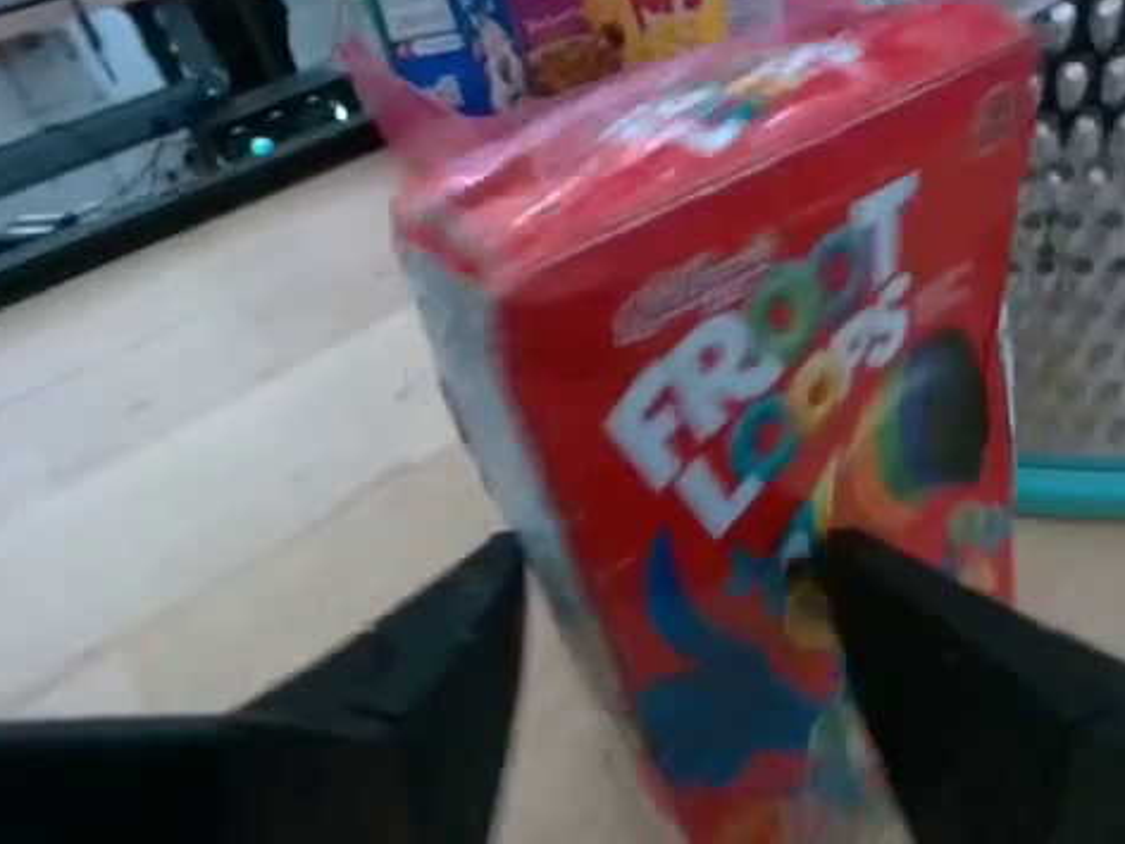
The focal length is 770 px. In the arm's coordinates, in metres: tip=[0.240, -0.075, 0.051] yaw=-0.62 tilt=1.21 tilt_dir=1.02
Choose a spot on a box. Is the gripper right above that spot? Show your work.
Box: at (742, 439)
Spot straight below the gripper: (676, 557)
Gap right in the picture ≈ 0.011 m
Gap up in the picture ≈ -0.002 m
Picture right, in the arm's axes = (cos(yaw), sin(yaw)) = (cos(-0.62), sin(-0.62)) = (0.814, -0.581)
Picture up, in the arm's axes = (-sin(yaw), cos(yaw)) = (0.581, 0.814)
Move = gap right × picture right + gap up × picture up = 0.011 × (0.814, -0.581) + (-0.002) × (0.581, 0.814) = (0.008, -0.008) m
New position = tip + move = (0.240, -0.075) + (0.008, -0.008) = (0.248, -0.083) m
Length of the move = √(0.008² + (-0.008)²) = 0.011 m
Lined up (within 0.02 m)? 0.011 < 0.02, so yes
